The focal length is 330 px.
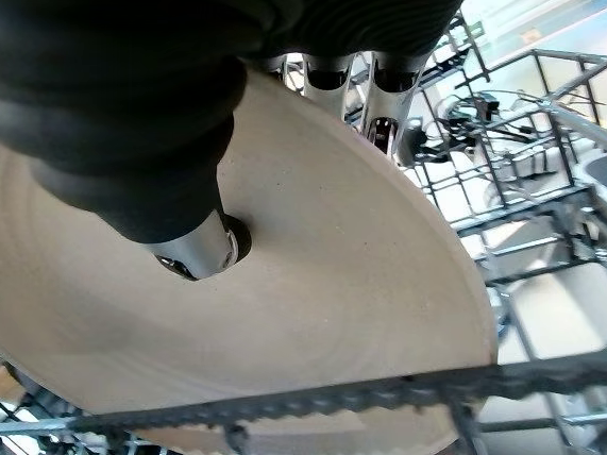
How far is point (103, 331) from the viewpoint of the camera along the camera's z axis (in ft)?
0.504

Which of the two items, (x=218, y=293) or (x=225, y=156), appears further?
(x=218, y=293)

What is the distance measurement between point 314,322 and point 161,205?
3.52 inches

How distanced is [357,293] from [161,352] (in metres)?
0.101

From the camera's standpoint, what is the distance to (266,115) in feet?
0.266

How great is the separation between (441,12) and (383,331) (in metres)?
0.096

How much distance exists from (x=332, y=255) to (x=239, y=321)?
5.5cm

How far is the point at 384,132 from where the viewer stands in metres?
0.133

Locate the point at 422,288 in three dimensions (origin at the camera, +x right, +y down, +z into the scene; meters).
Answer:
(0.036, 0.019, 0.106)

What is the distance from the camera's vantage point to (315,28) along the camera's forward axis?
0.232 ft

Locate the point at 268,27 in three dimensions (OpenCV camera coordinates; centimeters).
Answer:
(-0.6, -3.4, 5.8)

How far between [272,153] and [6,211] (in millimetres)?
110

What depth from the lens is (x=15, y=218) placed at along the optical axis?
0.407 ft

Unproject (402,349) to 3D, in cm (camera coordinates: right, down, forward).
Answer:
(3.5, 4.3, 12.1)

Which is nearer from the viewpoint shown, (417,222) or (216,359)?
(417,222)

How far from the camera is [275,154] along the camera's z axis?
91 mm

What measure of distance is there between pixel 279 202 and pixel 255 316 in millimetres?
58

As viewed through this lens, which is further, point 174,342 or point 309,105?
point 174,342

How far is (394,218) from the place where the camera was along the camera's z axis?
9.2 cm

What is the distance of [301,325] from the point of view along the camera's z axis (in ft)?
0.446

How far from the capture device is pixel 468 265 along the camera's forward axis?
9.6cm
